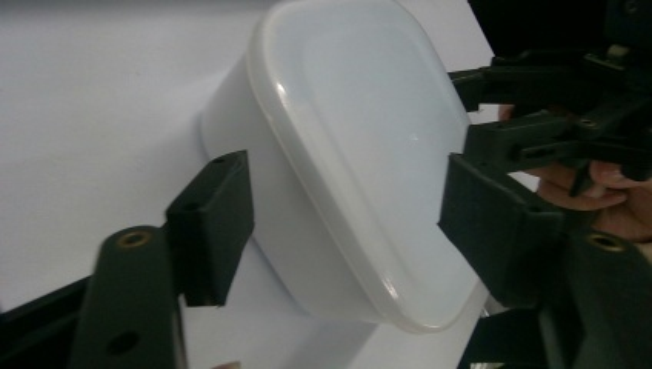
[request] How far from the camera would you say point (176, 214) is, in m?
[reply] The camera is 0.068 m from point (176, 214).
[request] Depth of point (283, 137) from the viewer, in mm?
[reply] Its depth is about 97 mm.
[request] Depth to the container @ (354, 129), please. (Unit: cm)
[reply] Looks like 11.0 cm.
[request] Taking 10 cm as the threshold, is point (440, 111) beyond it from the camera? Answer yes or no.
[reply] yes
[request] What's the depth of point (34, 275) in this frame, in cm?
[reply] Looks like 9.8 cm.
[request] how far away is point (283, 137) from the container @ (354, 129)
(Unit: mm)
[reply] Straight line: 26 mm.
